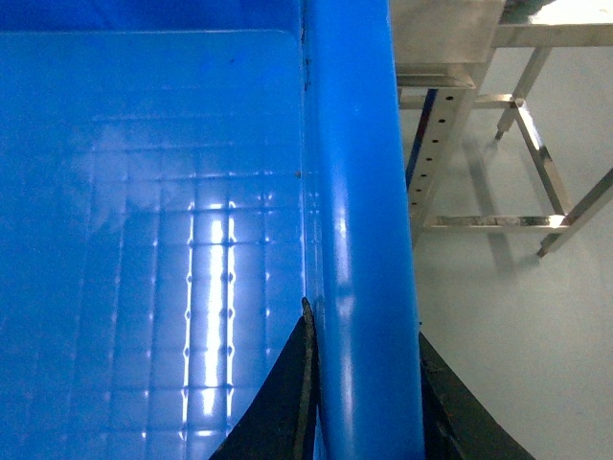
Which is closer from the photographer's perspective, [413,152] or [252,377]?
[252,377]

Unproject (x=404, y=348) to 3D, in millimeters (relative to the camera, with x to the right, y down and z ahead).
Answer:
(15, 19, 65)

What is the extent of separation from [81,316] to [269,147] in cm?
14.9

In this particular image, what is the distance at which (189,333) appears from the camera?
215 mm

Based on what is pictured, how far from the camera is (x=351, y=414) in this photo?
6.4 cm

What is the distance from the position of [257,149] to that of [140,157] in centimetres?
7.4

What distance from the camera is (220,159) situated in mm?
242

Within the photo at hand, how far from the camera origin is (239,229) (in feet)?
0.757

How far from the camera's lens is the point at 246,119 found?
24.7 centimetres

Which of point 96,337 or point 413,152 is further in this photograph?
point 413,152

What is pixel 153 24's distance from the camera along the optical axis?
250mm

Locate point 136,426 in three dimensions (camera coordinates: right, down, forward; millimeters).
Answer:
(-94, 101, 202)

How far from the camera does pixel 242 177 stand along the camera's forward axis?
0.239m

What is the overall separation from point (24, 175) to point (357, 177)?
25.2cm

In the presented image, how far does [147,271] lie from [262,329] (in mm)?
77

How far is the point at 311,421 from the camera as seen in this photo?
0.068 meters

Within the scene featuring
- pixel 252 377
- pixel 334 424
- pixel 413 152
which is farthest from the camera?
pixel 413 152

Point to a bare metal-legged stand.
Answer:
[522,162]
